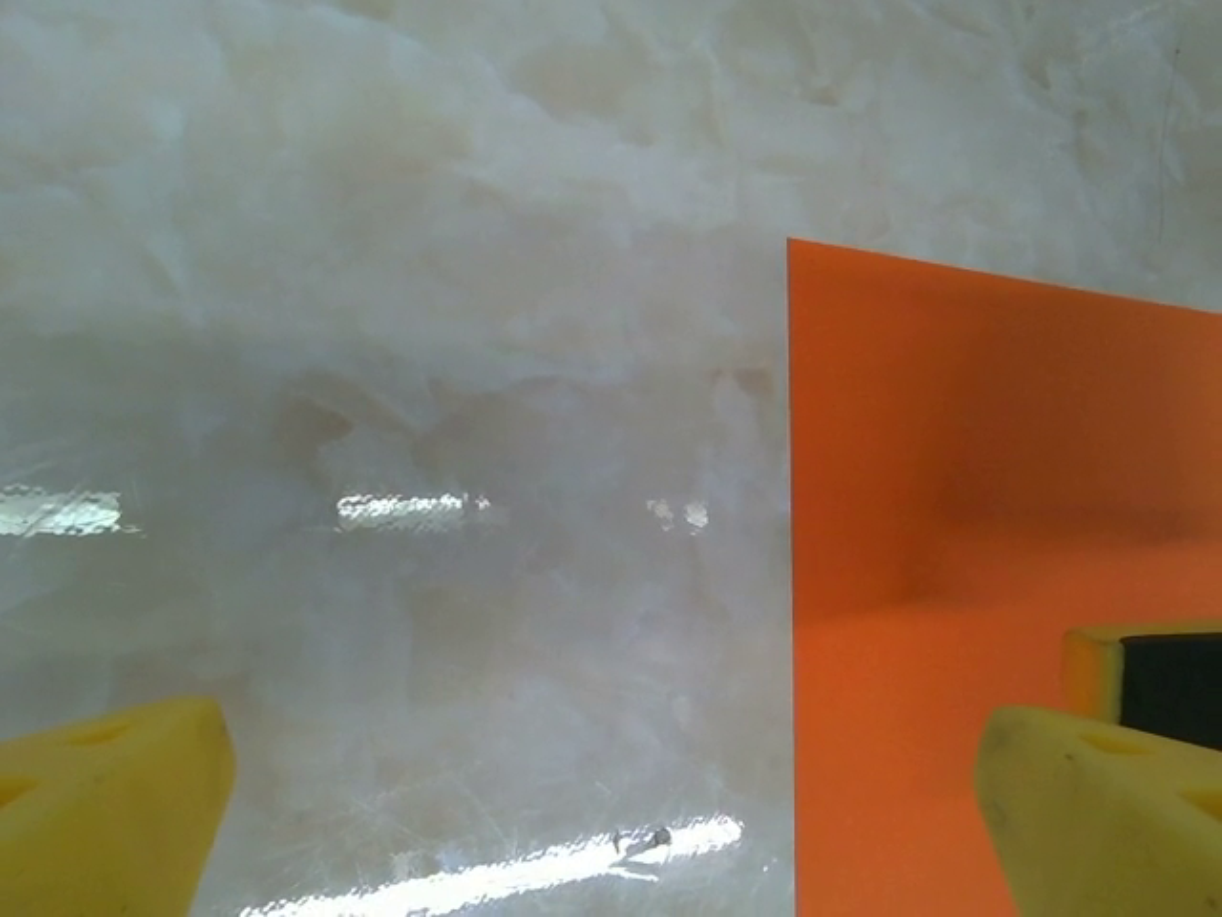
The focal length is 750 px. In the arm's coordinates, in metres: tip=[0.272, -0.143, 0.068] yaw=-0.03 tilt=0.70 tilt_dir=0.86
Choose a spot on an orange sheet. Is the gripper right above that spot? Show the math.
Orange sheet: pixel (1007, 440)
Spot straight below the gripper: (469, 662)
Offset right in the image ~ 0.150 m
Offset up in the image ~ 0.049 m
Image right, in the arm's axes = (cos(yaw), sin(yaw)) = (cos(-0.03), sin(-0.03)) = (1.000, -0.030)
Image up, in the arm's axes = (-sin(yaw), cos(yaw)) = (0.030, 1.000)
Move = offset right * image right + offset up * image up = 0.150 * (1.000, -0.030) + 0.049 * (0.030, 1.000) = (0.151, 0.045) m
New position = tip + move = (0.272, -0.143) + (0.151, 0.045) = (0.423, -0.098) m
Distance to move = sqrt(0.151**2 + 0.045**2) = 0.158 m
Lined up (within 0.02 m)? 0.158 >= 0.02, so no
